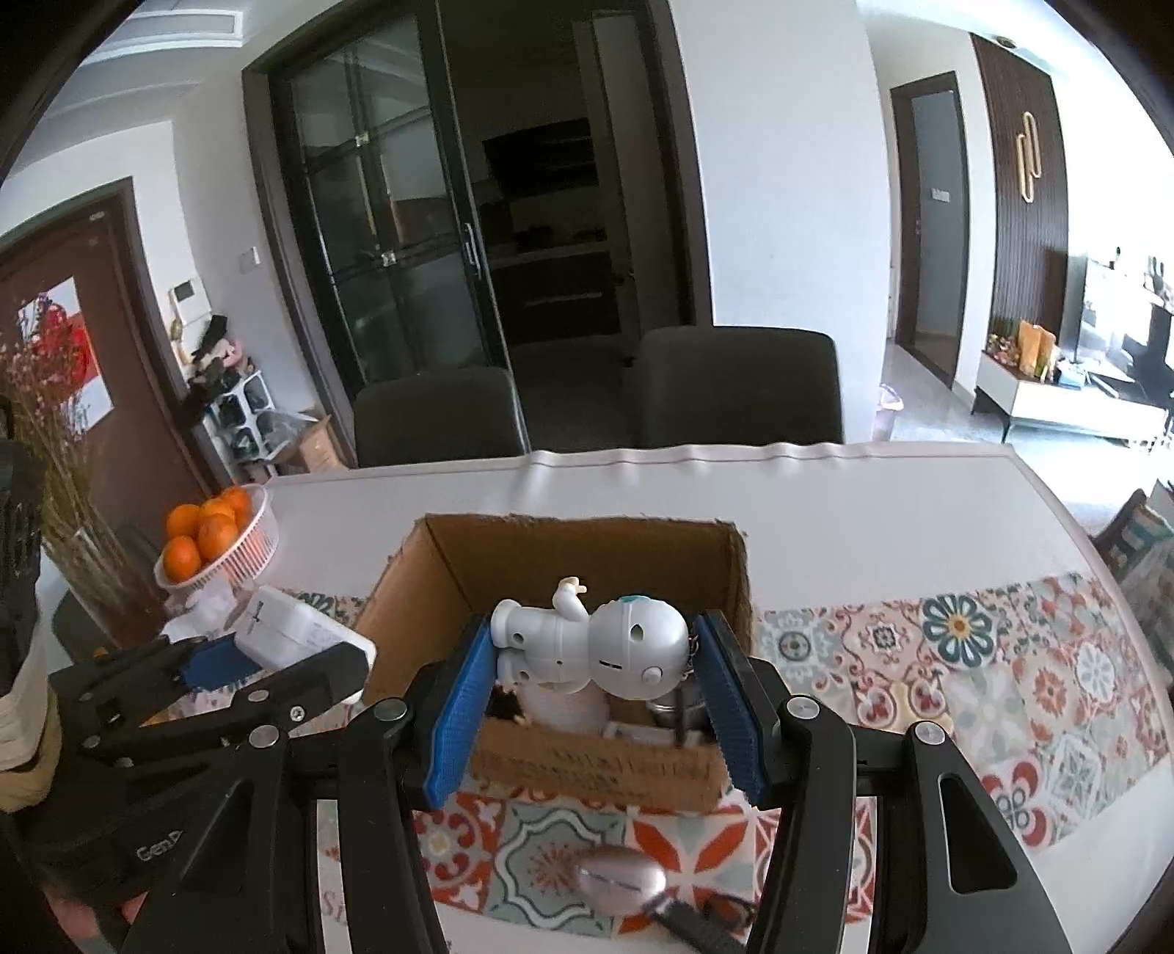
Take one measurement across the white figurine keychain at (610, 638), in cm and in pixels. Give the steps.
True span ≈ 4.9 cm
Edges: (491, 627), (688, 646)
Apparent span = √((688 - 491)² + (646 - 627)²) = 198 px
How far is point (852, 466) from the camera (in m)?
0.552
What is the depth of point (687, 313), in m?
1.402
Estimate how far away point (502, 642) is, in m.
0.108
